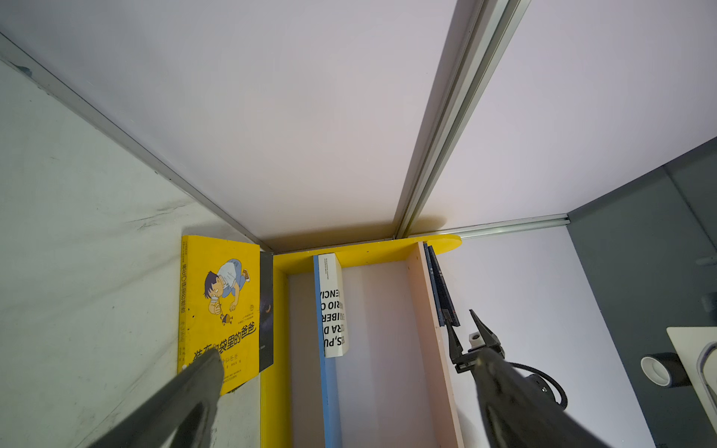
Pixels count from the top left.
the depth at pixel (59, 335) in cm? 19.7 cm
Is pixel (252, 191) less than 31 cm from the camera? no
Work out how far pixel (586, 336) is from the camera's viewpoint. Use cm. 74.2 cm
From the camera, how far is pixel (162, 69) in cm? 24.3 cm
If you measured straight from pixel (162, 69) to pixel (59, 335) with a ruler, what would you get in cm? 22.9 cm
Tell me which of pixel (176, 395) and pixel (180, 136) is more distant from the lens. pixel (180, 136)
